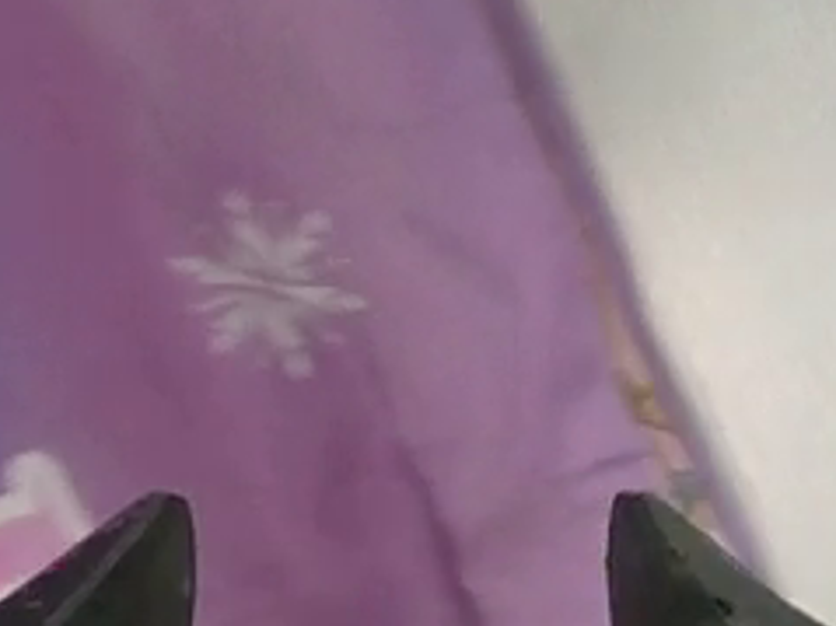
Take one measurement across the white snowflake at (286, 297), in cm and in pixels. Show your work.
Real size: about 2.8 cm
Edges: (222, 241), (335, 341)
Size in the image = sqrt((335 - 222)^2 + (341 - 241)^2) = 151 px
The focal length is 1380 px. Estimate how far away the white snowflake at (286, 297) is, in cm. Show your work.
Distance = focal length * real size / size in the image = 1380 * 2.8 / 151 = 25.6 cm
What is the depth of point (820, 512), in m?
0.25
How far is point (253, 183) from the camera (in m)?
0.25
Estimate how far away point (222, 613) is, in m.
0.28
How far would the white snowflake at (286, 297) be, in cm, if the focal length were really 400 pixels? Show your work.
Distance = focal length * real size / size in the image = 400 * 2.8 / 151 = 7.4 cm
